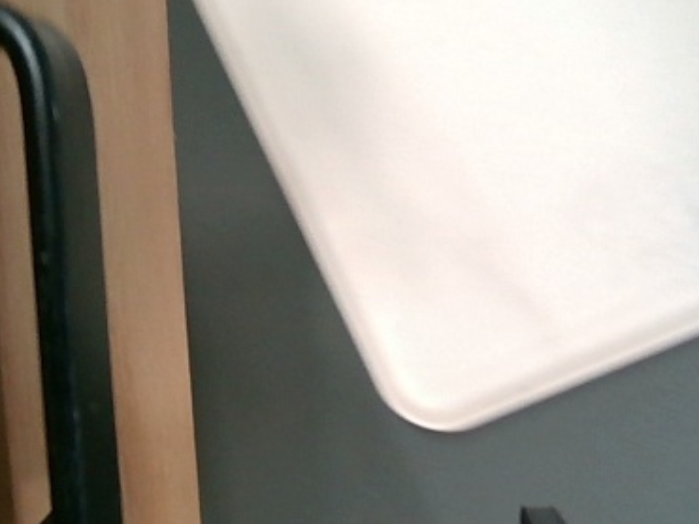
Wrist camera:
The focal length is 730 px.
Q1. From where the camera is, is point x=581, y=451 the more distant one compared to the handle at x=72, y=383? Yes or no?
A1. Yes.

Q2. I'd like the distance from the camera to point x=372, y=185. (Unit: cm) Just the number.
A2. 39.1

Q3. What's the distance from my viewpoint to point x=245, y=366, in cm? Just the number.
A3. 41.7

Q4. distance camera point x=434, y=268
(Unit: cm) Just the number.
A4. 38.6

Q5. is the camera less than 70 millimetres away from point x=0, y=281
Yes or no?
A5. No.

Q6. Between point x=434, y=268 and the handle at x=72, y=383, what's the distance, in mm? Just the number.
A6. 278

